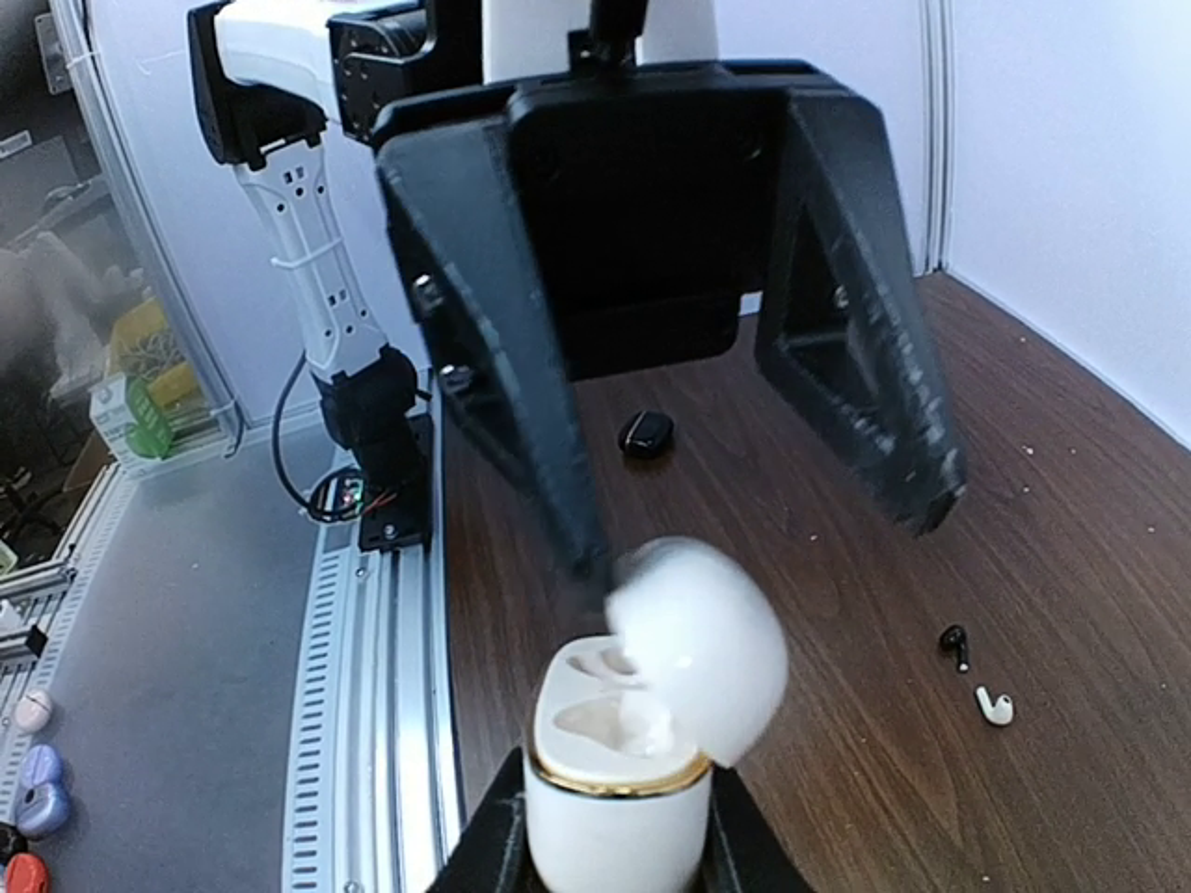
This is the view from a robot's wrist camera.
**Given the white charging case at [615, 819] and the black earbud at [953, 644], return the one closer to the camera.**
the white charging case

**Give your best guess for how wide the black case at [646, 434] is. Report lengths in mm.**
49 mm

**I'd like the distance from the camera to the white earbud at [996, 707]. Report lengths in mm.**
313 mm

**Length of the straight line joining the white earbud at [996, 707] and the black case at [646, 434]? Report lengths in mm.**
370 mm

